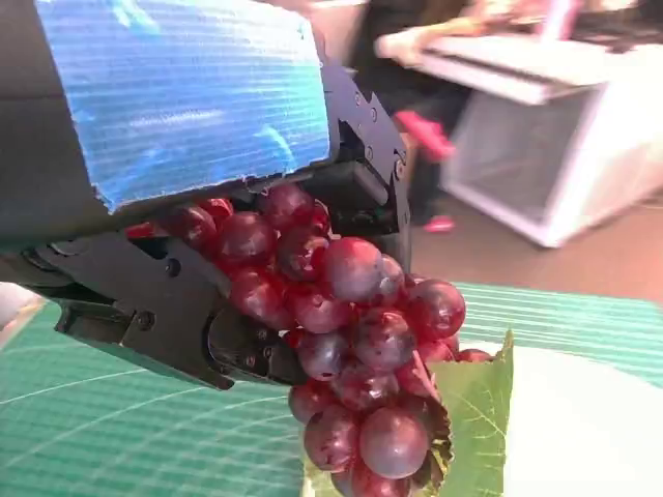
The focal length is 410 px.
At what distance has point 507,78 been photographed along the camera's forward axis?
1441 mm

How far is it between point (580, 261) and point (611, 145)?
47.4cm

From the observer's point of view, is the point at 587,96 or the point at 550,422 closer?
the point at 550,422

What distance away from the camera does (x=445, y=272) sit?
1.67m

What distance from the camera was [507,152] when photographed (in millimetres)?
1789

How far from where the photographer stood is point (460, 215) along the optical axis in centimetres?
203.1

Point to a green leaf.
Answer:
(471, 414)

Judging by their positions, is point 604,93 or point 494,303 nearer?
point 494,303

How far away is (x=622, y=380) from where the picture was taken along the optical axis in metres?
0.27

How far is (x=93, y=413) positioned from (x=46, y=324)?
11.7 cm

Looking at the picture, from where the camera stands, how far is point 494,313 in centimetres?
39.0

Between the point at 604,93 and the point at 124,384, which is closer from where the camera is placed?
the point at 124,384

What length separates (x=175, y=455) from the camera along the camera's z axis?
27.0 cm

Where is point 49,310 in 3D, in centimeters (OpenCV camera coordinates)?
(-26.2, 5.5, 37.5)

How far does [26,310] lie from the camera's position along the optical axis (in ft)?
1.23

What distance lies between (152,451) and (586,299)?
401mm

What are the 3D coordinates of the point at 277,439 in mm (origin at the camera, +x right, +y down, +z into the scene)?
(-37, 131, 280)

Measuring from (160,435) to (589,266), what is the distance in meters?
1.82
